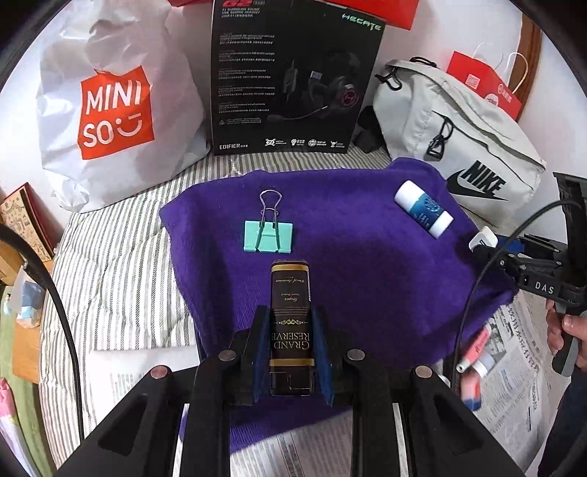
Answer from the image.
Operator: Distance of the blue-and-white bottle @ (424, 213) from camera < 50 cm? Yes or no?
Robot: Yes
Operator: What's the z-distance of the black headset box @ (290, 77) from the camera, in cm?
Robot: Approx. 21.3 cm
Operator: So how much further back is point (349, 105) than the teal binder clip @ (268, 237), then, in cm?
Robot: Approx. 6.6 cm
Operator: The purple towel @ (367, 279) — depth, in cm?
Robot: Approx. 19.6 cm
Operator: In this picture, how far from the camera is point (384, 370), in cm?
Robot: Approx. 6.8 cm
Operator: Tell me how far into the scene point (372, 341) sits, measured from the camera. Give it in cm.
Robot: Approx. 16.4 cm
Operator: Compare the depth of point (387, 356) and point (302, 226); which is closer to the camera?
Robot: Point (387, 356)
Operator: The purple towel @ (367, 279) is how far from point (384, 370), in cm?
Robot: Approx. 13.5 cm
